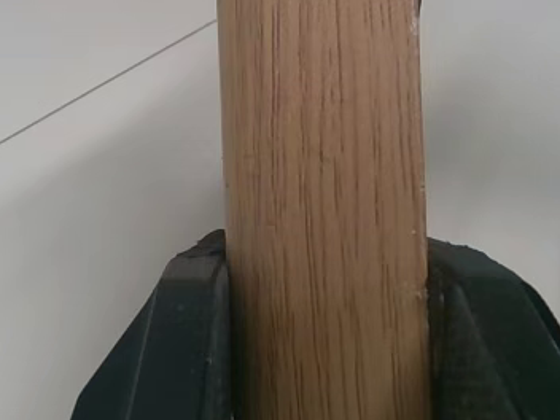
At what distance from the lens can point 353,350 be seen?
8.3 centimetres

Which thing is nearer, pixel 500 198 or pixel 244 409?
pixel 244 409

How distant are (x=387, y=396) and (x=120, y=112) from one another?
254 mm

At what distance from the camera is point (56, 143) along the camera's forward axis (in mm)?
284

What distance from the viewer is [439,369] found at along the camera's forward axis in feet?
0.269

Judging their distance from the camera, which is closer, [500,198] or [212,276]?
[212,276]

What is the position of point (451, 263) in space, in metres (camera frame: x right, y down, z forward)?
(0.023, 0.007, 0.084)

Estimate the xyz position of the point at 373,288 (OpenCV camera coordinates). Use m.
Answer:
(0.012, 0.010, 0.083)

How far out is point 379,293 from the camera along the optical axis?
83 mm

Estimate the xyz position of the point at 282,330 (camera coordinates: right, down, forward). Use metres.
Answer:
(0.000, 0.016, 0.085)

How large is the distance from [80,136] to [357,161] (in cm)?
23.1

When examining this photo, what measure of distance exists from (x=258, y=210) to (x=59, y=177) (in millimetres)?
207

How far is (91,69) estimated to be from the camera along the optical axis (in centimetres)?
32.5

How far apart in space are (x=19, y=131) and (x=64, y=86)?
0.125 feet

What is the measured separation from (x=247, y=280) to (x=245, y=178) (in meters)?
0.014

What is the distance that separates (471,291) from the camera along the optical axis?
7.7cm

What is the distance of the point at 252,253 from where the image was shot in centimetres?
8.7

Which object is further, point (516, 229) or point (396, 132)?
point (516, 229)

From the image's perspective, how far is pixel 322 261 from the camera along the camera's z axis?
0.276 feet

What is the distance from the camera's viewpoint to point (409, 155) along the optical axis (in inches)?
3.37
